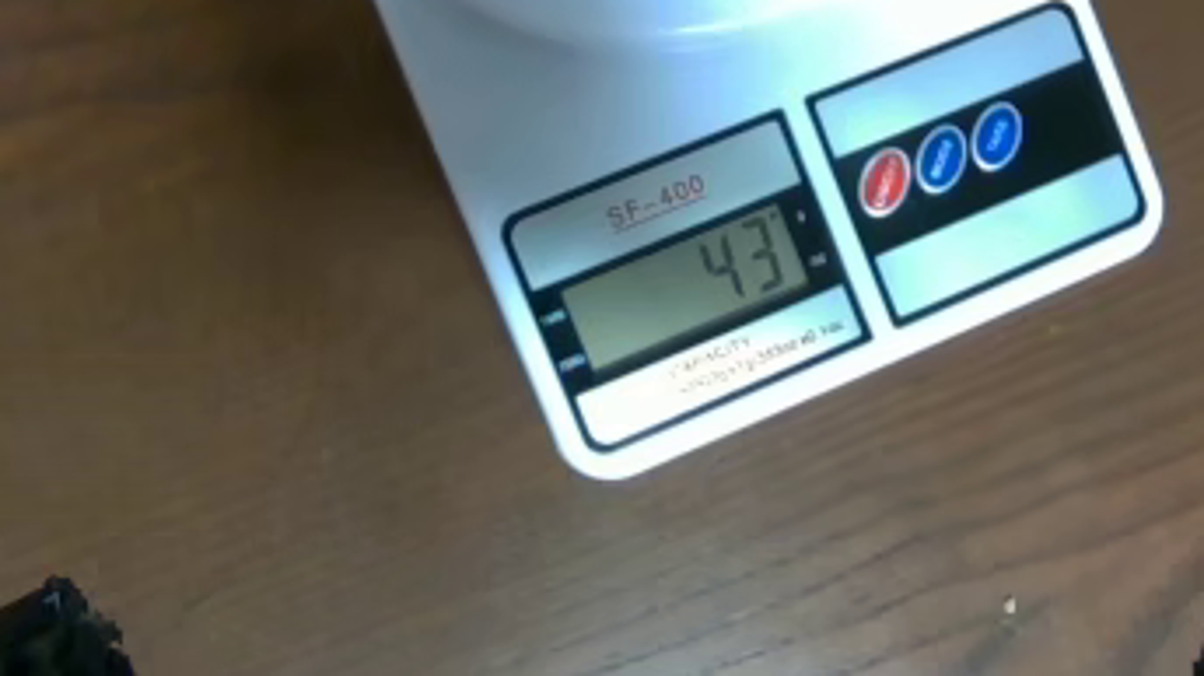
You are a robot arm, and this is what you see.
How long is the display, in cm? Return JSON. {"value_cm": 5.1}
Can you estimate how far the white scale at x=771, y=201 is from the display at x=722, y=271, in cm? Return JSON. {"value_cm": 1.9}
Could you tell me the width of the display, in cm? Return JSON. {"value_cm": 1.9}
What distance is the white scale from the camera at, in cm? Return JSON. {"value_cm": 25.3}
